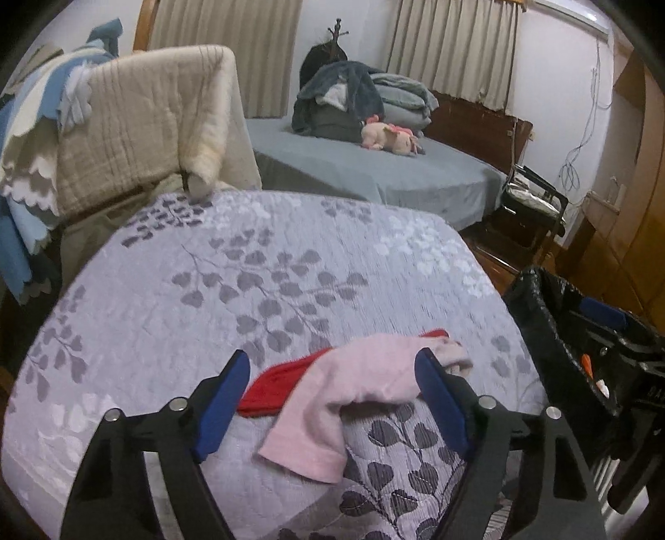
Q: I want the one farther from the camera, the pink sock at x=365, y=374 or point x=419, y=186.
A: point x=419, y=186
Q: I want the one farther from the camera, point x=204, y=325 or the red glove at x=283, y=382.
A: point x=204, y=325
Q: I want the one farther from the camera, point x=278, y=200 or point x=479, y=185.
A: point x=479, y=185
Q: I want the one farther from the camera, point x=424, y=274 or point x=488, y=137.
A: point x=488, y=137
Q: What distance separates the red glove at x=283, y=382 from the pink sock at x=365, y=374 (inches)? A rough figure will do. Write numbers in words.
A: two inches
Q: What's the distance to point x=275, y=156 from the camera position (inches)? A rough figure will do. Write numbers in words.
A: thirty-four inches
